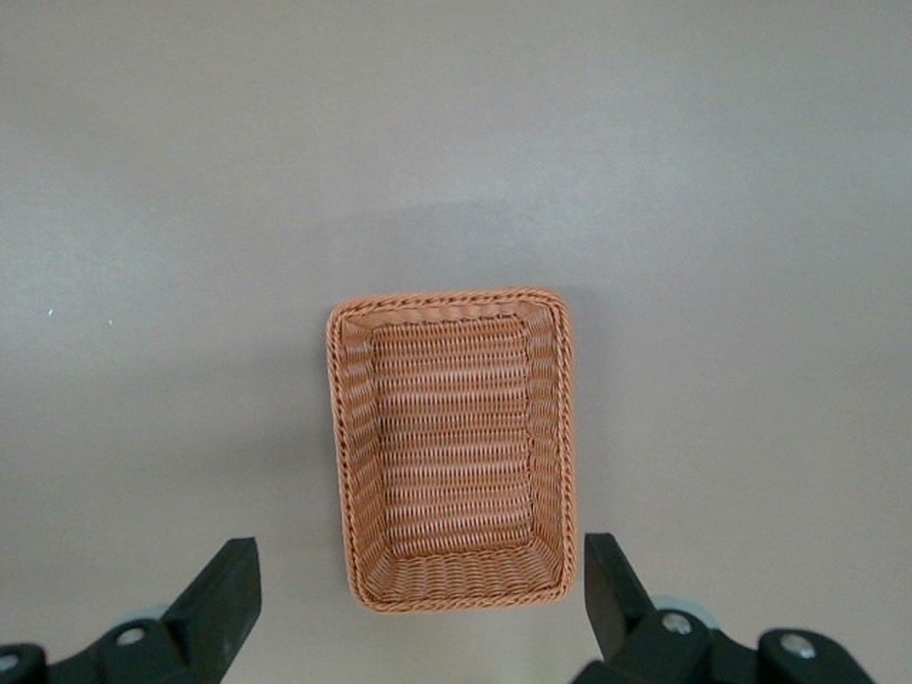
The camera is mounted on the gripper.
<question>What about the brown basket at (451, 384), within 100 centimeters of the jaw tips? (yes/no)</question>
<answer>yes</answer>
